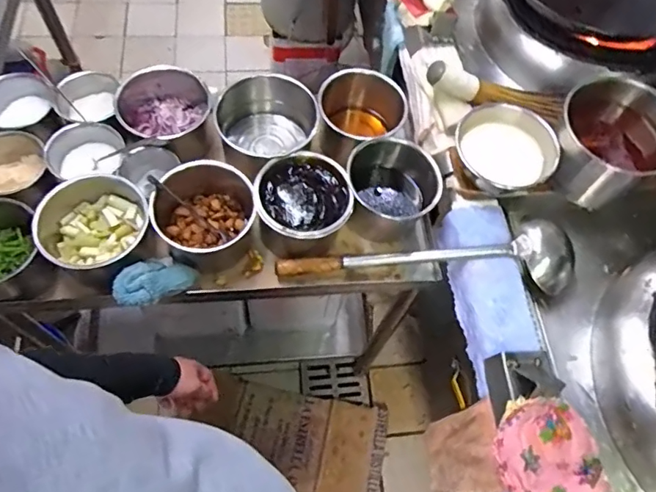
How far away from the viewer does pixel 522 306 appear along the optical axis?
31.54 inches

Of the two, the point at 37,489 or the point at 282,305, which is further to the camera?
the point at 282,305

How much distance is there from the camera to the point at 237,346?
4.313 feet

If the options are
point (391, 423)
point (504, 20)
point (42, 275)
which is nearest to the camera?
point (42, 275)

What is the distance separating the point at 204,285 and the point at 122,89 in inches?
15.34

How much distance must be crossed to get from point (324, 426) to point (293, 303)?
411mm

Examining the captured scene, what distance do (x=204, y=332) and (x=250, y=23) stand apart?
4.960 feet

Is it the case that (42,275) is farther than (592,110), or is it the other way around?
(592,110)

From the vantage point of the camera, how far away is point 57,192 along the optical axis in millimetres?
783

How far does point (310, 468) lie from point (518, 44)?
3.993 ft

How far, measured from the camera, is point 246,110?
934mm

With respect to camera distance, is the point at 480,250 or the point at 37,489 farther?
the point at 480,250

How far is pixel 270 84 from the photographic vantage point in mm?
899

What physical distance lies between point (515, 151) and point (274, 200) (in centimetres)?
42.5

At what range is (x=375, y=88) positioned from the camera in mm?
961

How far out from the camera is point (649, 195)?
95.3 cm

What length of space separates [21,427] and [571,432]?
695 millimetres

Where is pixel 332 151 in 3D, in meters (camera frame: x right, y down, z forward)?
(0.007, -0.170, 0.911)

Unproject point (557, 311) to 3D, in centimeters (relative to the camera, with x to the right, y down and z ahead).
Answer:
(41.4, 11.9, 91.5)

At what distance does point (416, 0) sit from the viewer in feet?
3.56

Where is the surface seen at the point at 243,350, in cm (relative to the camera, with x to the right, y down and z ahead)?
(-22.0, 27.3, 132.5)

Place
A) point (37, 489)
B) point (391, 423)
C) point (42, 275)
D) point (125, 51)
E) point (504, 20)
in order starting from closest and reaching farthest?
point (37, 489)
point (42, 275)
point (504, 20)
point (391, 423)
point (125, 51)

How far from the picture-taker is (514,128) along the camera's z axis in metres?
0.87
